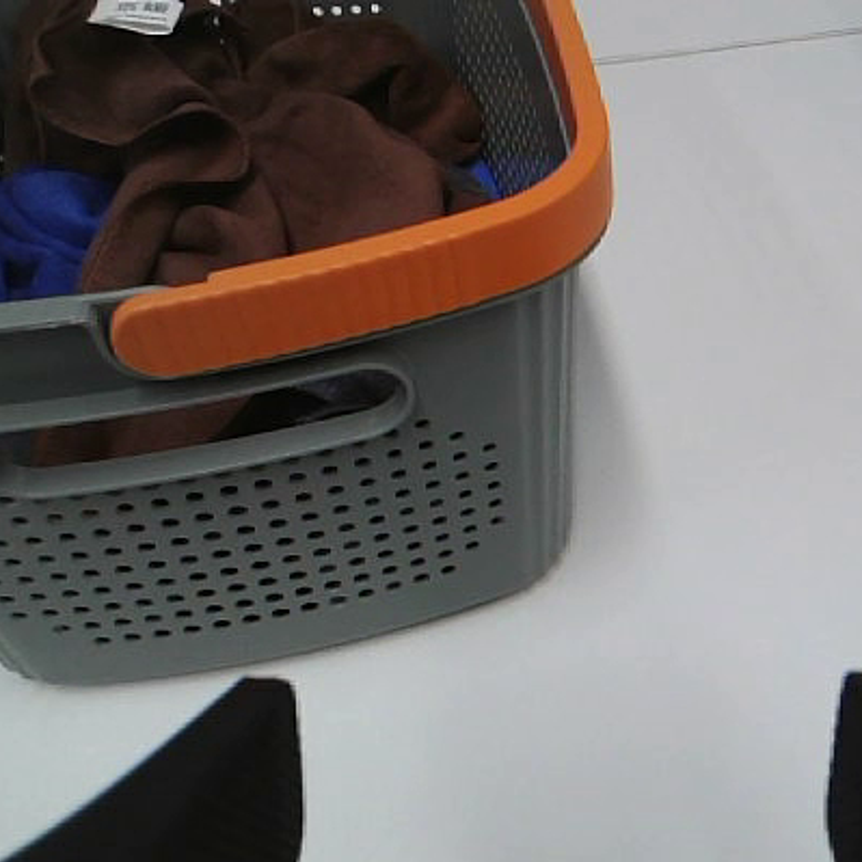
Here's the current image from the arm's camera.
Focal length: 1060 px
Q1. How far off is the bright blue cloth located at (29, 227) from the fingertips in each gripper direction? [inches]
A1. To get to the bright blue cloth located at (29, 227): 8.6 inches left, 0.3 inches up and 14.1 inches forward.

